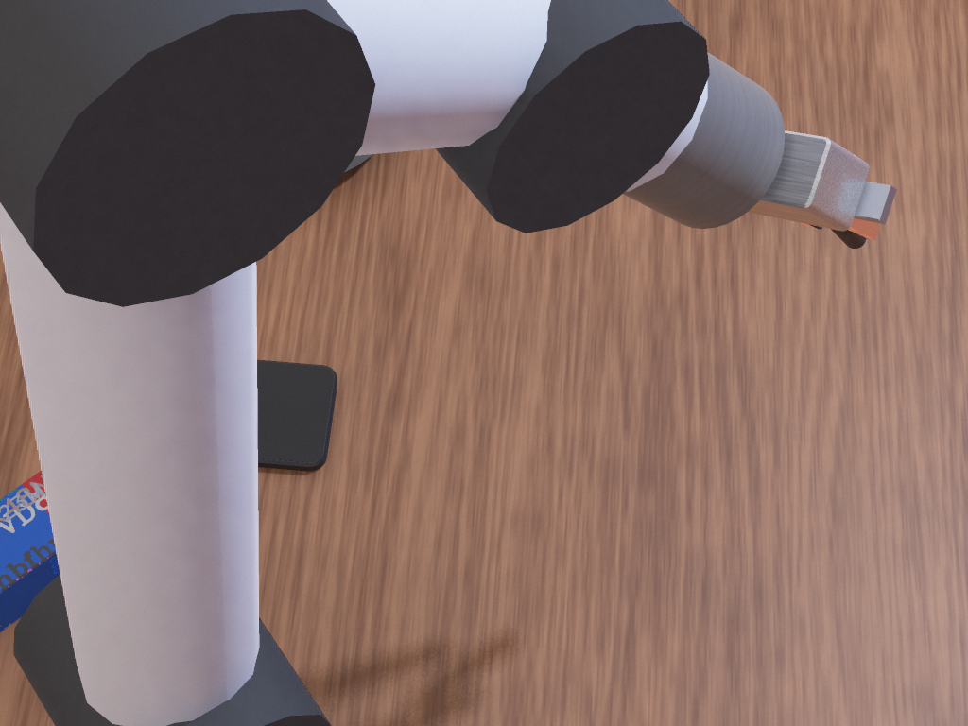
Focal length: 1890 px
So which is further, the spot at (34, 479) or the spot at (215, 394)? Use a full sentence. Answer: Looking at the spot at (34, 479) and the spot at (215, 394), the one further back is the spot at (34, 479).
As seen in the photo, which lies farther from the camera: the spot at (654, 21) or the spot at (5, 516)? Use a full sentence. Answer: Of the spot at (654, 21) and the spot at (5, 516), the one farther from the camera is the spot at (5, 516).
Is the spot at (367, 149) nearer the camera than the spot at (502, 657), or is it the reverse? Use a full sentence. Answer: Of the spot at (502, 657) and the spot at (367, 149), the one nearer the lens is the spot at (367, 149).
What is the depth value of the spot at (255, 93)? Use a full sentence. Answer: The spot at (255, 93) is at a depth of 456 millimetres.
